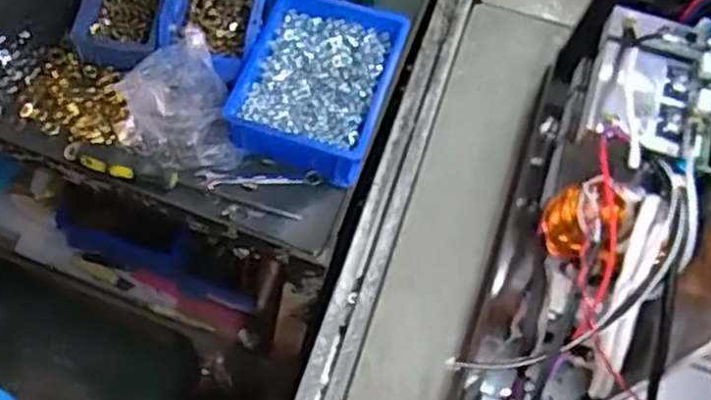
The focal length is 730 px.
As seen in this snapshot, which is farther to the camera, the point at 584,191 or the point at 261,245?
the point at 261,245

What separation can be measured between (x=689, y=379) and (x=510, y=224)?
0.208 m

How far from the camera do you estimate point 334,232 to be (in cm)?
76.1

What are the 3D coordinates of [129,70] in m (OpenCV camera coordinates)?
(-0.246, -0.142, 0.773)

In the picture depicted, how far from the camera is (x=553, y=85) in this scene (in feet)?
2.842

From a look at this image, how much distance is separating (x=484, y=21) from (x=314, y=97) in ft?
0.891

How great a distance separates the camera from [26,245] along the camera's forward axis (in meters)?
1.090

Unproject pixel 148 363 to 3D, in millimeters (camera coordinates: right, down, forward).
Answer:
(-410, 323, 1414)

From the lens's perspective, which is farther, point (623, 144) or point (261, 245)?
point (261, 245)

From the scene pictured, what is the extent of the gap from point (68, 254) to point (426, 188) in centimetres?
60.3

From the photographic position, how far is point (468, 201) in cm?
79.8

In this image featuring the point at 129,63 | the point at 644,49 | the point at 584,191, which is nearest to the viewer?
the point at 584,191

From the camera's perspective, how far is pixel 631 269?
55.7 cm

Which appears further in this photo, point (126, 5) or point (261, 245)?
point (126, 5)

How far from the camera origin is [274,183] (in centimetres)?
76.5

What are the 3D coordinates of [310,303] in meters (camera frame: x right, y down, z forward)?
(-0.052, 0.115, 0.820)

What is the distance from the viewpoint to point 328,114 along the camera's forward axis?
0.778m

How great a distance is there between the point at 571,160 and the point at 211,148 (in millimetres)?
354

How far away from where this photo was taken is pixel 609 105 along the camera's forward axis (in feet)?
2.223

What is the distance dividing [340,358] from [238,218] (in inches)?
6.68

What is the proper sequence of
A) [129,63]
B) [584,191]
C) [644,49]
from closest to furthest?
[584,191]
[644,49]
[129,63]

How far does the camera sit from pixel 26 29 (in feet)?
2.618

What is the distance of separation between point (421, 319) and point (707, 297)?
0.770ft
